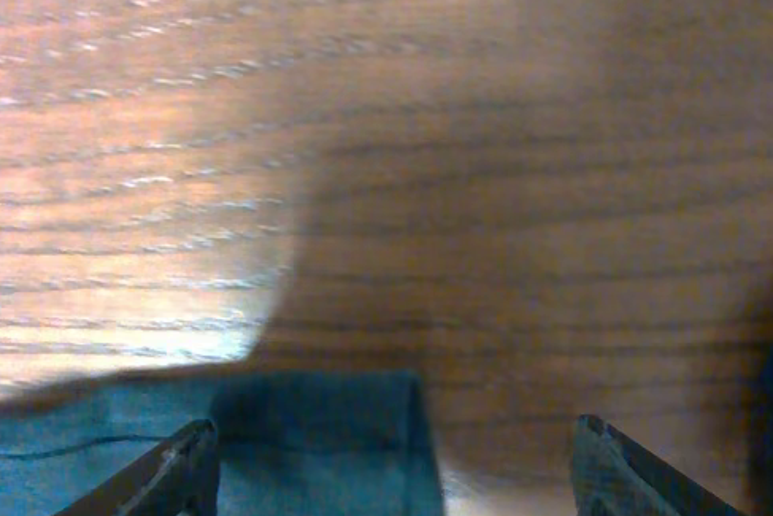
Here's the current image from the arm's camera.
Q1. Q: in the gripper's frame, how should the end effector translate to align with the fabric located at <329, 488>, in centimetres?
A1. Left: 1.2 cm; down: 1.2 cm

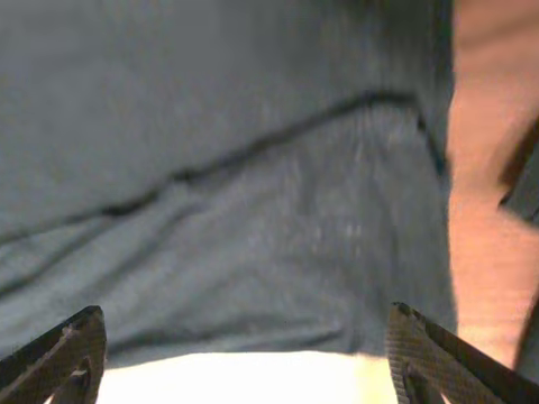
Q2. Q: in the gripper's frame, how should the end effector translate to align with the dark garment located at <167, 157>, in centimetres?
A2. Left: 4.5 cm; up: 0.4 cm

